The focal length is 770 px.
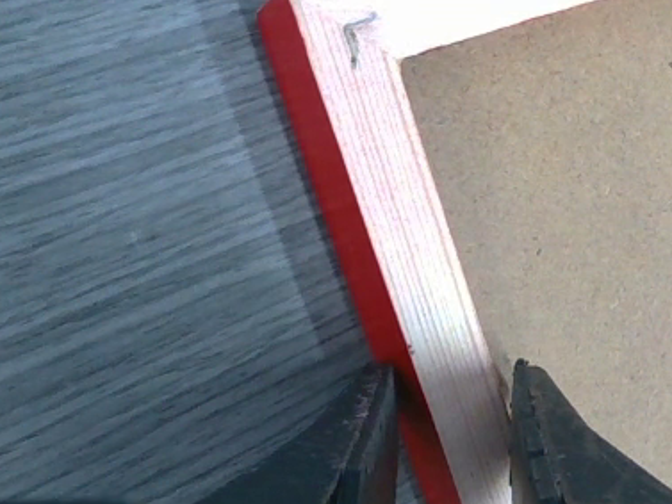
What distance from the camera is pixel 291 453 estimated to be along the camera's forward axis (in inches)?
3.91

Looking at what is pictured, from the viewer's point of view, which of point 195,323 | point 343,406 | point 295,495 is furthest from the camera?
point 195,323

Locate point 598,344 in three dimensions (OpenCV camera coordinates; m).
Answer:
(0.056, 0.020, 0.158)

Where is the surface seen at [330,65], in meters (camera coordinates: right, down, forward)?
(0.000, -0.031, 0.132)

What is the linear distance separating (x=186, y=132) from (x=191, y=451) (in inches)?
2.18

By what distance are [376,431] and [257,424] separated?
1.41 inches

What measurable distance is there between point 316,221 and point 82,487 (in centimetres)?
6.0

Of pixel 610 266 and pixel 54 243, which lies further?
pixel 610 266

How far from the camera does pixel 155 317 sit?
137 millimetres

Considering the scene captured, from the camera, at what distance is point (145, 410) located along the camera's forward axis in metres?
0.137

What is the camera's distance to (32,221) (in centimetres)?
13.1

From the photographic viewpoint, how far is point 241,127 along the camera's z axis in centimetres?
14.0

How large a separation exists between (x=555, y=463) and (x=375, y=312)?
0.058 metres

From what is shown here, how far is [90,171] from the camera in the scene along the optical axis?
0.133 m

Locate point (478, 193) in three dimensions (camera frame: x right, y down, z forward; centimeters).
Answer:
(2.8, -1.1, 14.7)

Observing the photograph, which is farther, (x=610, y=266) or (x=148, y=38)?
(x=610, y=266)

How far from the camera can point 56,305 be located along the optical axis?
0.433 feet

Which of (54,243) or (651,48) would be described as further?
(651,48)

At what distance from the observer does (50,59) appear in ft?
0.428

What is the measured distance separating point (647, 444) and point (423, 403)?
2.38 inches

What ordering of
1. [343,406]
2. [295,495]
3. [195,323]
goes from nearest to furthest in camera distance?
1. [295,495]
2. [343,406]
3. [195,323]

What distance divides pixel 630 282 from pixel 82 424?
0.110 meters

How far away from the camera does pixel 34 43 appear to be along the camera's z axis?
0.426 ft
